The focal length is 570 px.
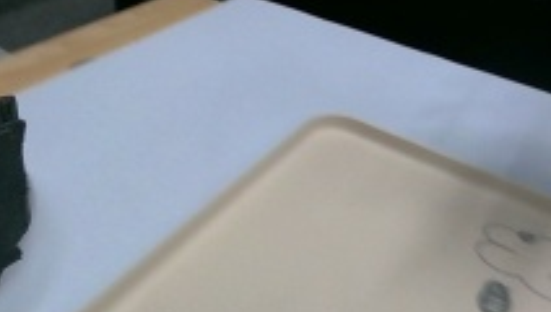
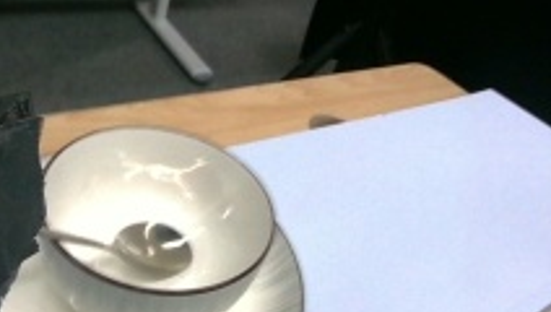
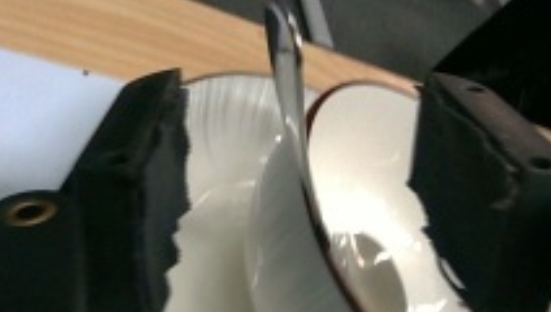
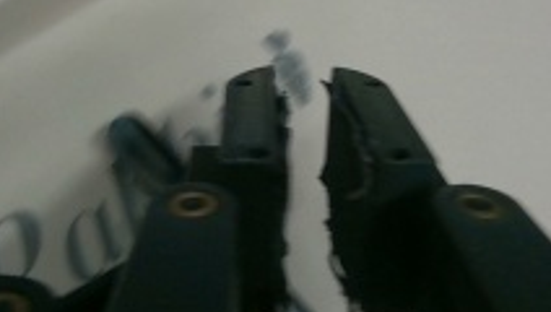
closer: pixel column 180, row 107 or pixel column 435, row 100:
Pixel column 180, row 107.
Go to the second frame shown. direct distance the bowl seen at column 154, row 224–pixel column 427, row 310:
0.18 m.
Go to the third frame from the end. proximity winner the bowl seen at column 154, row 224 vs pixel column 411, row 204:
The bowl seen at column 154, row 224.
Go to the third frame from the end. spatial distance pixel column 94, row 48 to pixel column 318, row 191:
1.42 m.
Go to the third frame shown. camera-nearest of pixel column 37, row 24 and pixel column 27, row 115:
Pixel column 27, row 115.
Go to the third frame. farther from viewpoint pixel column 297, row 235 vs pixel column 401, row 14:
Pixel column 401, row 14.
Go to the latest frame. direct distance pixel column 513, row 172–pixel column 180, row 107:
0.08 m.
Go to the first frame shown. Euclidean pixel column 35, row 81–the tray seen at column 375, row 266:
0.37 m.
